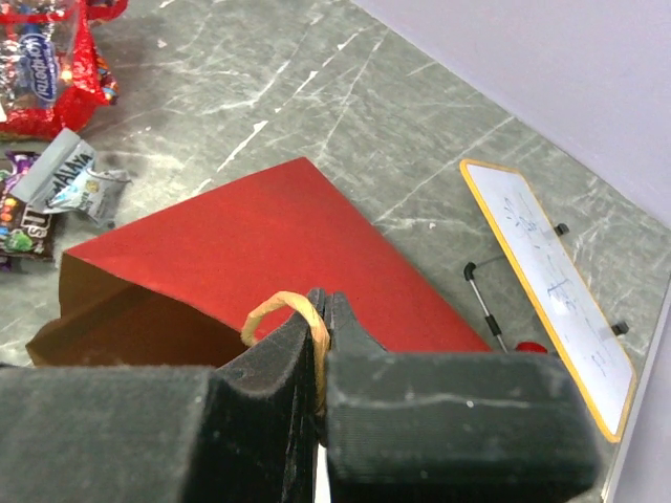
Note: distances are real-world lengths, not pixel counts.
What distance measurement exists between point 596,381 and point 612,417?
0.03 m

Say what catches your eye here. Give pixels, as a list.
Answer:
- thin loop handle [275,305]

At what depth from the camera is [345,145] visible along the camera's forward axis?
561mm

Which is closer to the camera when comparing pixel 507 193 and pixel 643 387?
pixel 507 193

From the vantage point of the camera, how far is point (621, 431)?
0.38m

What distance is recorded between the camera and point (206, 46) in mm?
566

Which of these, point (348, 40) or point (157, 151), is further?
point (348, 40)

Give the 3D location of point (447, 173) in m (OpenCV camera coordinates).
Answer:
(0.146, -0.106, 0.581)

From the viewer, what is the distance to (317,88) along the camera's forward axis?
0.58 metres

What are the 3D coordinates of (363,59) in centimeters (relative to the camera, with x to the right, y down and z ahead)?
(3.0, -28.5, 61.8)

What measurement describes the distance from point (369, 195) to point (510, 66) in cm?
29.3

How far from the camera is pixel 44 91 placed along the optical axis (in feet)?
1.48

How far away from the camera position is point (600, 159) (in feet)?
2.06

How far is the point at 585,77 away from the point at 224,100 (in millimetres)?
484

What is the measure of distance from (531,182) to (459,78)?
7.88 inches

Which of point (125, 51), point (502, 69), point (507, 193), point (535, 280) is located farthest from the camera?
point (502, 69)

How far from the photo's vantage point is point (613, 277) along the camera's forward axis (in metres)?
0.59

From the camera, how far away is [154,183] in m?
0.48
